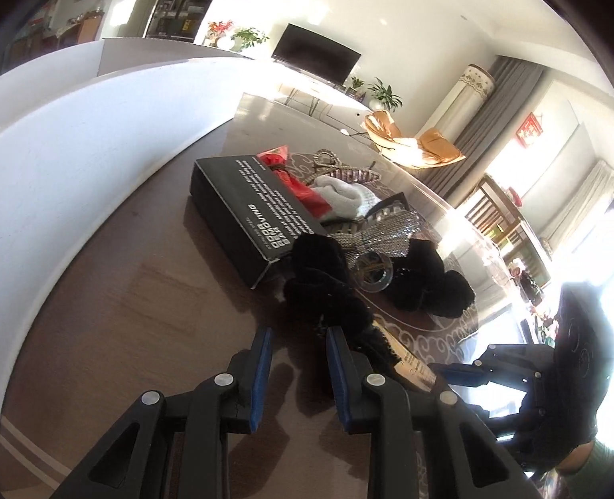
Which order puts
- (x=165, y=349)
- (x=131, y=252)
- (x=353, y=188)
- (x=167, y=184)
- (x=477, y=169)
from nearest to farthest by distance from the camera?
(x=165, y=349) < (x=131, y=252) < (x=167, y=184) < (x=353, y=188) < (x=477, y=169)

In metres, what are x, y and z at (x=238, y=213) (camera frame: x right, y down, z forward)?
(-0.047, -0.025, 0.164)

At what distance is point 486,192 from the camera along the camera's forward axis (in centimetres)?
193.2

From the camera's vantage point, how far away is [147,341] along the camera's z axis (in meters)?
0.112

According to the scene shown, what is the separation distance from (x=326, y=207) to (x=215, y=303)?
0.432 feet

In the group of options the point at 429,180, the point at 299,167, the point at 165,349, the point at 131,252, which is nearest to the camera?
the point at 165,349

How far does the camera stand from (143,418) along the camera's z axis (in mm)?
48

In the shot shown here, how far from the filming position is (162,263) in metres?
0.149

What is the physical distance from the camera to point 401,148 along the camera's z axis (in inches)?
67.63

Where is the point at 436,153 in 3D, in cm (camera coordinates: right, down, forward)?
(120.9, -91.1, 194.5)

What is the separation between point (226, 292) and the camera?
160mm

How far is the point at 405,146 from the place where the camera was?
168.7 centimetres

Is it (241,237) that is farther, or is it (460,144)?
(460,144)

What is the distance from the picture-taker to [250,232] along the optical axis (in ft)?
0.516

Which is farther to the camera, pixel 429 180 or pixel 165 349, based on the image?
pixel 429 180

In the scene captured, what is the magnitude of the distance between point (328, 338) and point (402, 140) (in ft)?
6.426

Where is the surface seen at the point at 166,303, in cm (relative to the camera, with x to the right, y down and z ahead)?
(-8.8, 3.3, 13.3)

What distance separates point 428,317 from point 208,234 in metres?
0.245

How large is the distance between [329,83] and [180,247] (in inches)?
115.52

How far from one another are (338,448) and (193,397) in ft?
0.376

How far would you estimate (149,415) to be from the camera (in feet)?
0.166

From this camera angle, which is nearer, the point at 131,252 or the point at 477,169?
the point at 131,252

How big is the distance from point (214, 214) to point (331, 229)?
0.363ft
